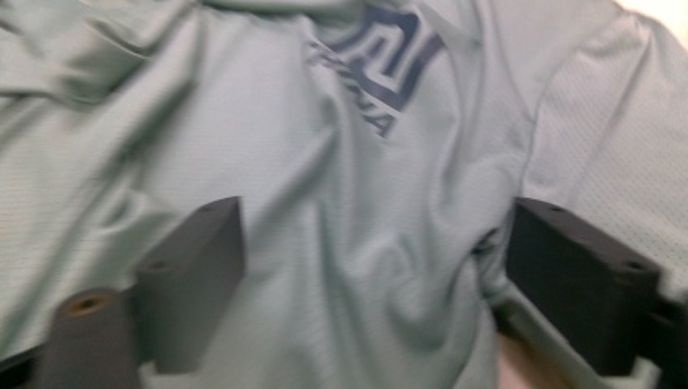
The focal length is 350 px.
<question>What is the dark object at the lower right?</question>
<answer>It is one of the gripper's fingers.</answer>
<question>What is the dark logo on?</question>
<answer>The shirt.</answer>
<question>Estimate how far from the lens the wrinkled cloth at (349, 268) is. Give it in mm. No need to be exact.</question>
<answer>127mm</answer>
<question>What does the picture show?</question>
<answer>A close view of a crumpled, pale grey-green shirt with a dark logo, seen between two dark gripper fingers.</answer>
